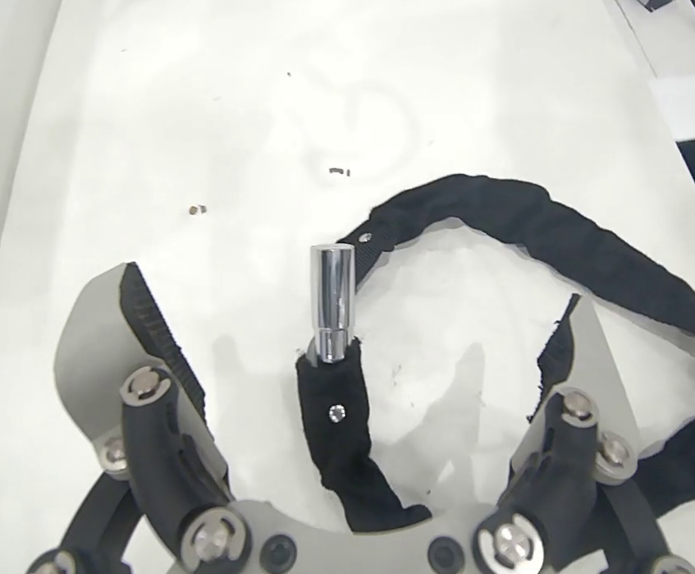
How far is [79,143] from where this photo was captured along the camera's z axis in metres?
0.232

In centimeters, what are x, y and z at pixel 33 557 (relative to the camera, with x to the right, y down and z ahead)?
(-13.8, 11.8, 16.7)

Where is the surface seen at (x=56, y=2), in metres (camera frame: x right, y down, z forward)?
(-0.206, -0.200, 0.264)

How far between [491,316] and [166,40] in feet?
0.879

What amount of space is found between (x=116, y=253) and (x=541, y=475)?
218mm

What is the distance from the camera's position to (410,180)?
219 mm

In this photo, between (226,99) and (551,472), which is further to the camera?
(226,99)

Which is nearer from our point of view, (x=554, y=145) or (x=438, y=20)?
(x=554, y=145)

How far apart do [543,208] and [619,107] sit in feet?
0.357

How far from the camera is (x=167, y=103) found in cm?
23.9

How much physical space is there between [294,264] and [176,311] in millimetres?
63

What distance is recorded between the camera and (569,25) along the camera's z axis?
0.251m

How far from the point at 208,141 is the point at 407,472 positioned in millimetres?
207

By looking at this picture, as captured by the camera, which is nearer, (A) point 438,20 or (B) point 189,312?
(B) point 189,312

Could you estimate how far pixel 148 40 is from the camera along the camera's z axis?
255 mm

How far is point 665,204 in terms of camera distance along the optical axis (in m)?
0.210

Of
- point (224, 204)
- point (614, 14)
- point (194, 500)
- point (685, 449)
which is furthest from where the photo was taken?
point (614, 14)

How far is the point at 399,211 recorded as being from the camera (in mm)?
197

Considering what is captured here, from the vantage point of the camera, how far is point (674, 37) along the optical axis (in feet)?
3.352

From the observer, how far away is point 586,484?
70 mm

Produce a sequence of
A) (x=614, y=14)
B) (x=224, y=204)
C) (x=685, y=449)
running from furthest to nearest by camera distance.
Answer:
(x=614, y=14), (x=224, y=204), (x=685, y=449)

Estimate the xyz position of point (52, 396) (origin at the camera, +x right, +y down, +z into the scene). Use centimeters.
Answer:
(-14.1, 5.2, 18.9)

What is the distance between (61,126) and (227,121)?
10.2cm
